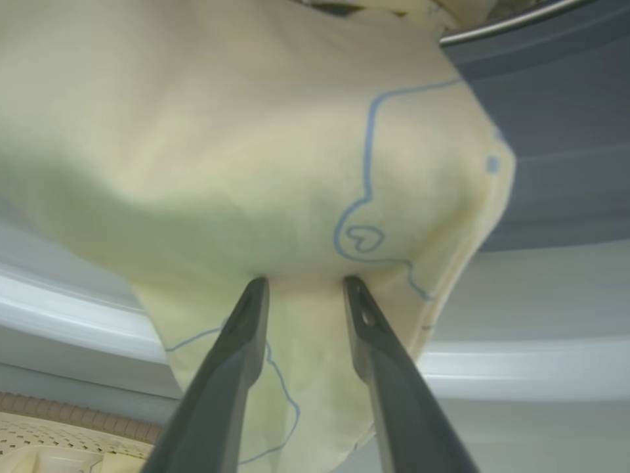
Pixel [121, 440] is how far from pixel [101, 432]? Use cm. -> About 1.2 cm
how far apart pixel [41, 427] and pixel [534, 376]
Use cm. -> About 24.1 cm
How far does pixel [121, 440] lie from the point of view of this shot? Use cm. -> About 17.7 cm
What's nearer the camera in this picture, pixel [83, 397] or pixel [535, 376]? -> Pixel [535, 376]
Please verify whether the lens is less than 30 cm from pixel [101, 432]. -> Yes
